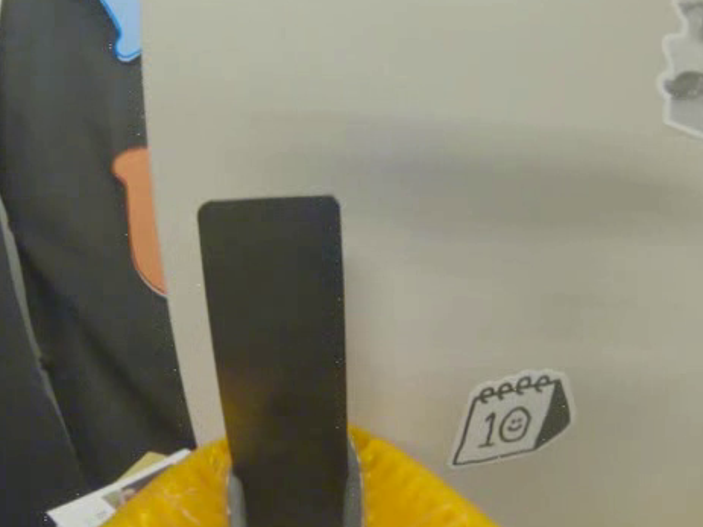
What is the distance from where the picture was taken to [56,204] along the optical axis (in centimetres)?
78.3

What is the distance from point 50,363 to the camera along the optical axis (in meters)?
0.854

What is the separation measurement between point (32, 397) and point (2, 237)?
38.3 centimetres

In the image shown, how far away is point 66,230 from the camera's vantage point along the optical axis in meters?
0.792

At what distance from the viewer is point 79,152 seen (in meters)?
0.769

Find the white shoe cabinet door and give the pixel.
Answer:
[517,142]

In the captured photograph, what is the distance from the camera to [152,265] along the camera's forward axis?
0.805m

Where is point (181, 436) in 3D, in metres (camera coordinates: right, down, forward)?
(-0.321, 0.395, 0.861)

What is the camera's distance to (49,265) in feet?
2.641

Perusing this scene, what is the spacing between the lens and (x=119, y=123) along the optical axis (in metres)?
0.764

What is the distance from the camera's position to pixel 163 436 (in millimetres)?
867

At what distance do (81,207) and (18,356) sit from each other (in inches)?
14.82

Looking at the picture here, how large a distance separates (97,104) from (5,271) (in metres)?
0.415

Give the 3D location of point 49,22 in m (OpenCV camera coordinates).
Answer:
(-0.581, -0.547, 0.711)

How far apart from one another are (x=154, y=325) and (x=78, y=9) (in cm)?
72.4
